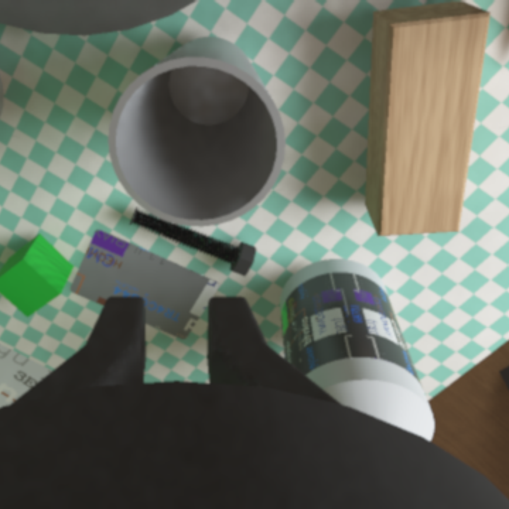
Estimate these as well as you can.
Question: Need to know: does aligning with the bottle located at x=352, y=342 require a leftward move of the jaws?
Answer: nope

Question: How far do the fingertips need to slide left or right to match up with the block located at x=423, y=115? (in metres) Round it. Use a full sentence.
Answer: To line the gripper up with the block located at x=423, y=115, it needs to move 0.11 metres to the right.

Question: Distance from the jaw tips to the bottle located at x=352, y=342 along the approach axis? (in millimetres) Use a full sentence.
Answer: Along where the gripper points, the separation between its tips and the bottle located at x=352, y=342 is 124 millimetres.

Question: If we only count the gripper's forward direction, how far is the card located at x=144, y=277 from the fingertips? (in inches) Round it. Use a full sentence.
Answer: The approach depth from the fingertips to the card located at x=144, y=277 is about 8 inches.

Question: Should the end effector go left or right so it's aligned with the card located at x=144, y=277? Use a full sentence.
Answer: Compared with the jaws, the card located at x=144, y=277 is off to the left.

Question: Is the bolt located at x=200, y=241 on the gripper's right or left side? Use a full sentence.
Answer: For alignment with the bolt located at x=200, y=241, the direction of travel is right.

